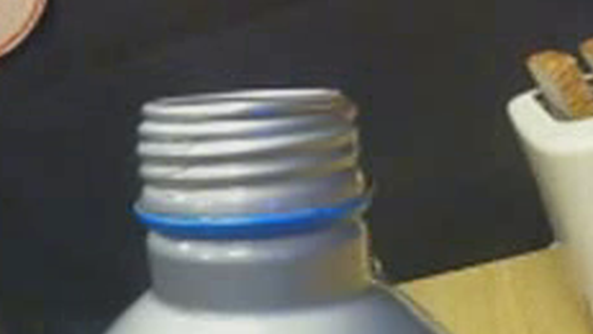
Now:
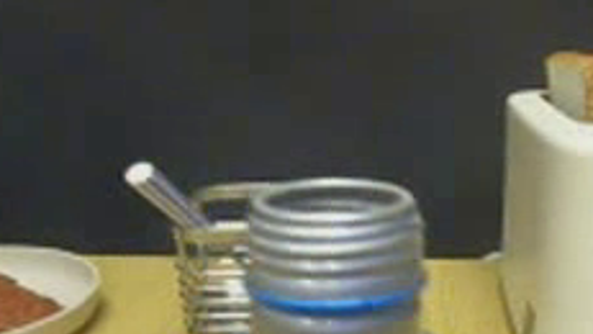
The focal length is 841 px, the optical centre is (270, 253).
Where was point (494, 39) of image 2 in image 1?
[489, 45]
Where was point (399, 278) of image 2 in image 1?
moved
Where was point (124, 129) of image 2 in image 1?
hidden
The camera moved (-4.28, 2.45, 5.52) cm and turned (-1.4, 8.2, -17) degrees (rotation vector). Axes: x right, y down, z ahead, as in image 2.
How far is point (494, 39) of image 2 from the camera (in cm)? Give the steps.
Match in image 1: (489, 45)
Lens distortion: too large to triangulate
Estimated depth ~ 70.2 cm
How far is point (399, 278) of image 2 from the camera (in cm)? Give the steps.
Match in image 1: it moved, so can't triangulate
Estimated depth ~ 14.3 cm
